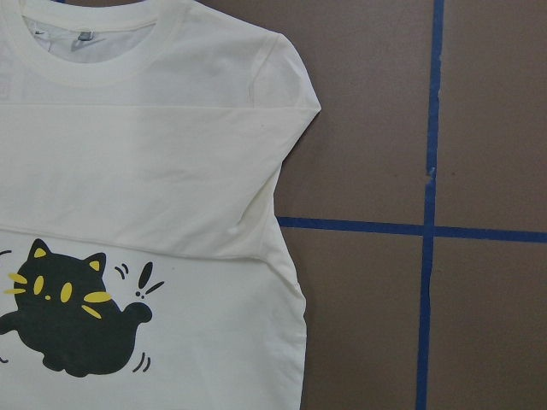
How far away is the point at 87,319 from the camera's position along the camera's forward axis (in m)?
0.40

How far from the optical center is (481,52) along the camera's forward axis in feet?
1.28

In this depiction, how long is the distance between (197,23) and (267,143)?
149 mm

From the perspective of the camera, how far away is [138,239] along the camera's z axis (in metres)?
0.40

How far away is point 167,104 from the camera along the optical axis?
40.6cm

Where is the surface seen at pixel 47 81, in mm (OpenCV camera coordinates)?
(-241, -130, 419)

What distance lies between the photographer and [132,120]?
40.8cm

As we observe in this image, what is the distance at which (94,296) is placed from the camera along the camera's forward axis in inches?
15.62

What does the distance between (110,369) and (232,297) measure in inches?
5.51

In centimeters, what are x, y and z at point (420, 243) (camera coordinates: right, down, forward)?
(14.1, 3.9, 38.0)

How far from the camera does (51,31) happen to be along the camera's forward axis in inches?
16.63

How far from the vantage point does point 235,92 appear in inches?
15.81

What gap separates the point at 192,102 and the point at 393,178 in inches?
8.50

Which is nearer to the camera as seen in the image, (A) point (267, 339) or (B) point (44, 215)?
(A) point (267, 339)

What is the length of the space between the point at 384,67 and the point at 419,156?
0.317ft

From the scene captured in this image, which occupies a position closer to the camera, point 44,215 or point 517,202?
point 517,202

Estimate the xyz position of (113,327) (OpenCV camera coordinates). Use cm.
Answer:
(-16.0, 12.3, 39.3)

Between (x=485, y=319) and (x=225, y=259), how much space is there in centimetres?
25.4

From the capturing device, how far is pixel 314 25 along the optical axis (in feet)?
1.32

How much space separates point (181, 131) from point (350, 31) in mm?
199
